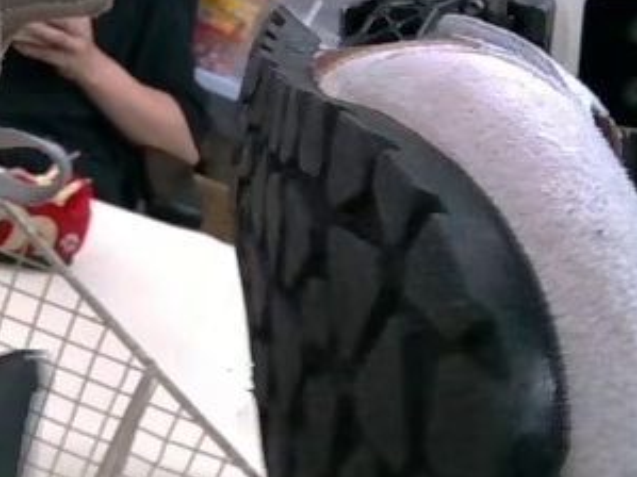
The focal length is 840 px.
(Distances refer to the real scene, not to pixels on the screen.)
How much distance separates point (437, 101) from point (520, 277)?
0.082 ft

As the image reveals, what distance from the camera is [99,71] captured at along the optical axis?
1.039 meters

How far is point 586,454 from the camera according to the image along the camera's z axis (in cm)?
6.8

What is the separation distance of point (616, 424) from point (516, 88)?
3.4cm

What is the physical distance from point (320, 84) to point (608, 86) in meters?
0.167

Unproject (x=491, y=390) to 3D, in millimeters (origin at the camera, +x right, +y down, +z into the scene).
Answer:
(14, 12, 68)

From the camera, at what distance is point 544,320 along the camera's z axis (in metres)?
0.071

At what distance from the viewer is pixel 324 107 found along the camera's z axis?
98 millimetres

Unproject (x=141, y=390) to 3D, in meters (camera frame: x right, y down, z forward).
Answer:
(-0.066, 0.057, 0.309)

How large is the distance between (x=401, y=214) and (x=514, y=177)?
0.034 ft

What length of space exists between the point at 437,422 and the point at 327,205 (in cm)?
3.1

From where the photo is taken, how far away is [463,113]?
0.278 feet

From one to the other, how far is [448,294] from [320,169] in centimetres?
3.1

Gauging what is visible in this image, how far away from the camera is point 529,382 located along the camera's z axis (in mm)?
68

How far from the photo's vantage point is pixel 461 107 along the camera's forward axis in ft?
0.280

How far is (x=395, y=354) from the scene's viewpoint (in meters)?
0.080

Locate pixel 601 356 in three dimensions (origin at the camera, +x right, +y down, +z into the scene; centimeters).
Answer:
(2.3, 1.0, 7.1)

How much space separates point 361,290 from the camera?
8.6 centimetres
